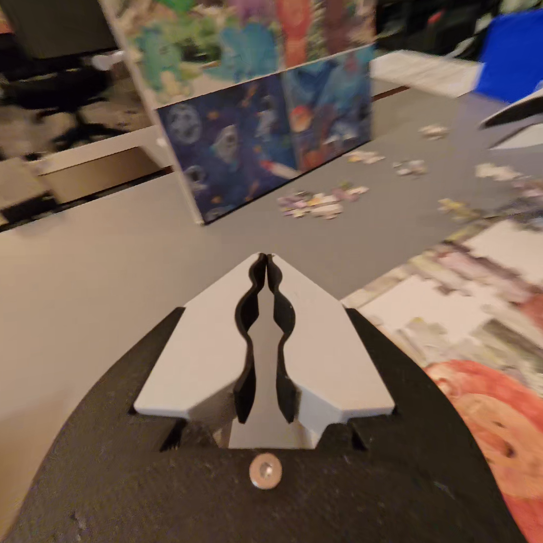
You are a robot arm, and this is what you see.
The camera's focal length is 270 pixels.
What distance separates the surface at 338,182 from the camera in millimetres?
348 mm

Find which of the surface at 99,389 and the surface at 59,423 lies farther from the camera.
The surface at 59,423

I want to know how far the surface at 354,288 is from the camera. Use millimetres.
235 mm

What distance is the surface at 449,7 from the camera at in millimetres?
1661 mm

Work out how far the surface at 151,274 is from the camera's viewpoint. Use millimetres.
258 mm

Can you tell how far the surface at 136,16 is from the camera in millimetres?
214 mm

How far would I have to move to get from the surface at 354,288 to the surface at 449,7 in a straight line in millimetres?
2301 mm

